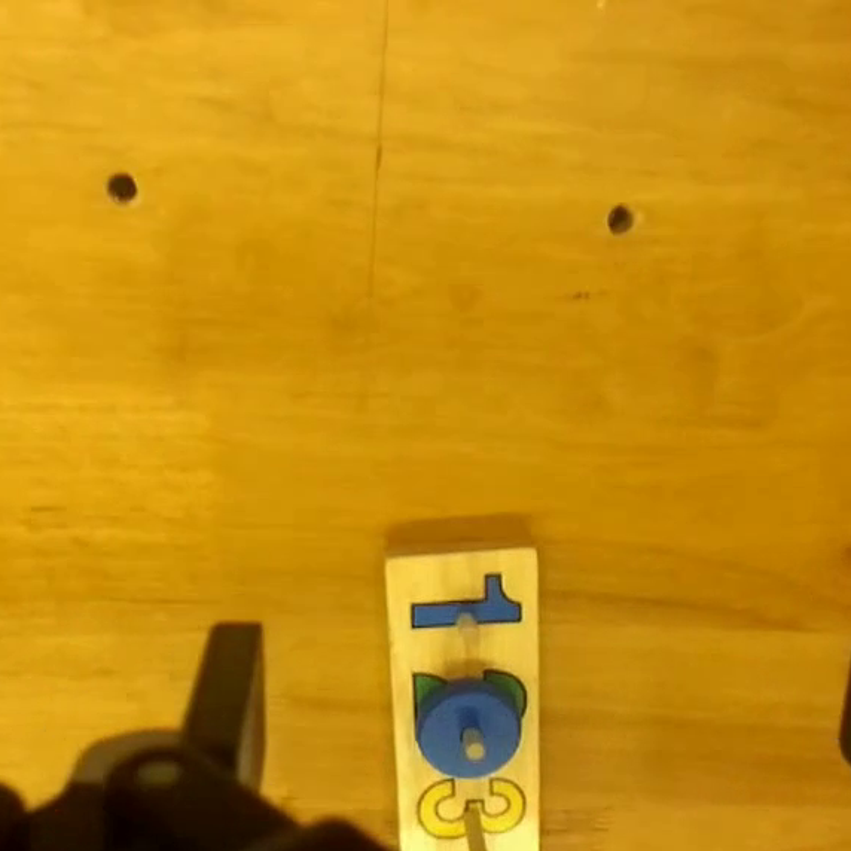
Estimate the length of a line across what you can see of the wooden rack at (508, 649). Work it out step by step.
Real size ≈ 5.4 cm
Opposite edges: (393, 719), (538, 715)
Apparent size = √((538 - 393)² + (719 - 715)²) = 145 px
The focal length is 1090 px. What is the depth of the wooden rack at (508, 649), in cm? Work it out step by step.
Depth = focal length · real size / apparent size = 1090 · 5.4 / 145 = 40.6 cm
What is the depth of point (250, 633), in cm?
15.4
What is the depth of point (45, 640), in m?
0.396
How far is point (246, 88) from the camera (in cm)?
33.5
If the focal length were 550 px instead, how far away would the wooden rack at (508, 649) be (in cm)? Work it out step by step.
Depth = focal length · real size / apparent size = 550 · 5.4 / 145 = 20.5 cm
